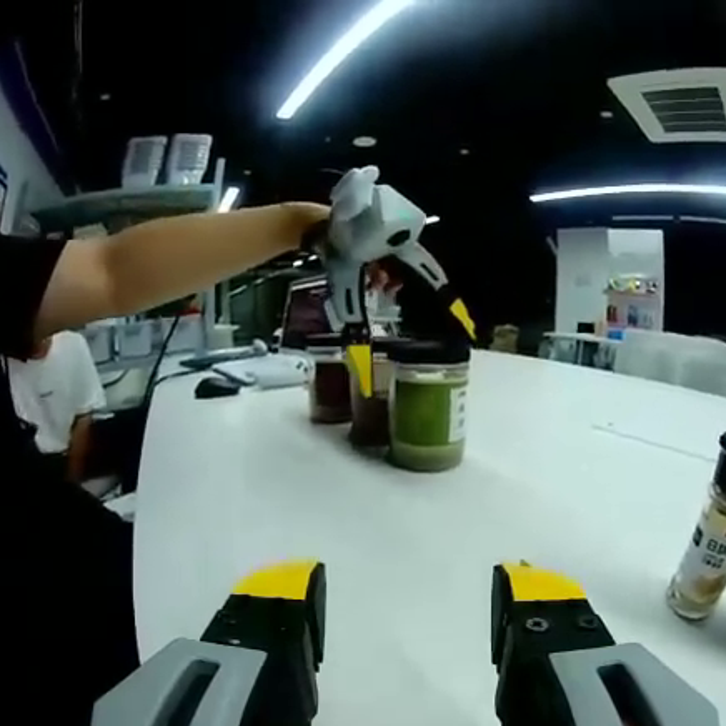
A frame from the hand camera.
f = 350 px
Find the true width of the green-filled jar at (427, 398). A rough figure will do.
73 mm
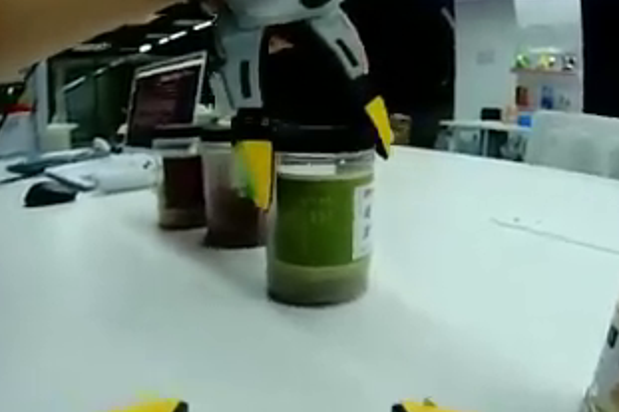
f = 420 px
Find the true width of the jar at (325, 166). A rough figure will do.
73 mm
